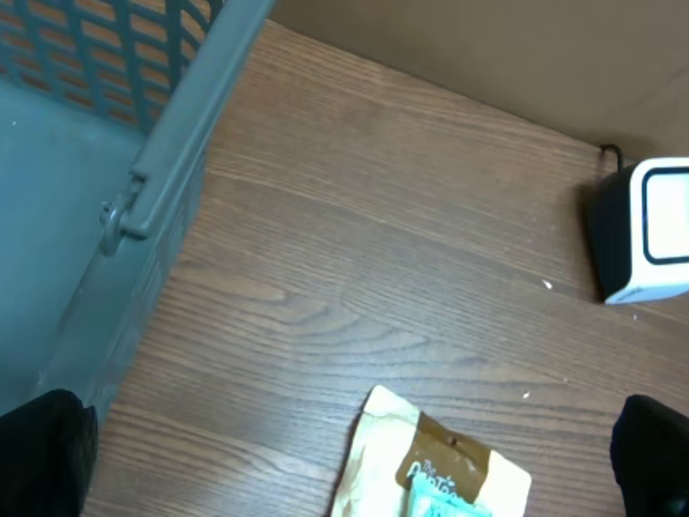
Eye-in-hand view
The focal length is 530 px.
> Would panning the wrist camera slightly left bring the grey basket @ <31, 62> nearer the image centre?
Yes
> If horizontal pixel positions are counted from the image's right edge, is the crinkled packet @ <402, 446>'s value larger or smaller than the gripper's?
Smaller
